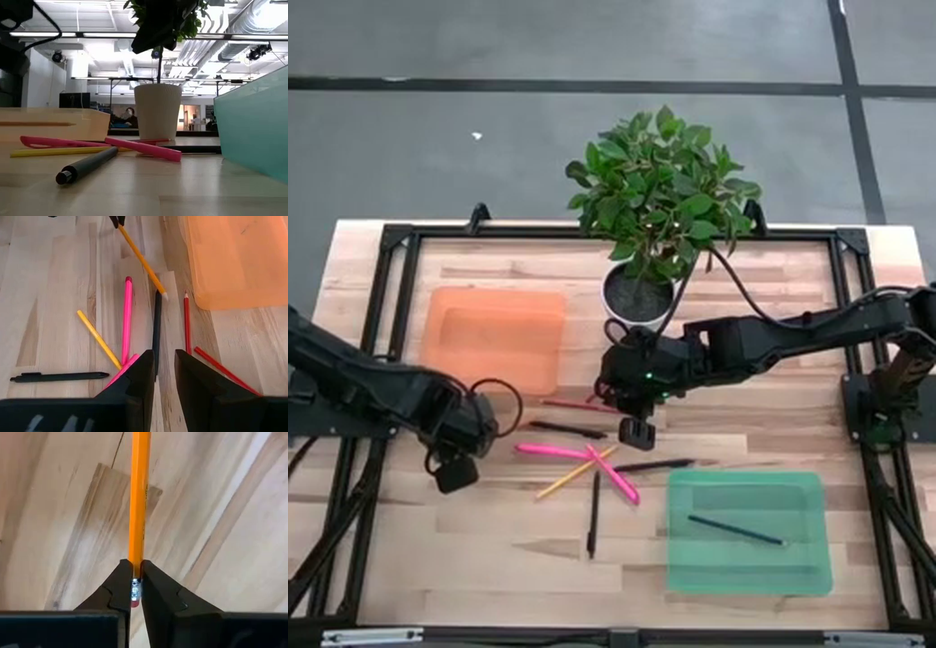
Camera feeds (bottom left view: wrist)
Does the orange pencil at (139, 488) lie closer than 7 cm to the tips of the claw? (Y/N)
Y
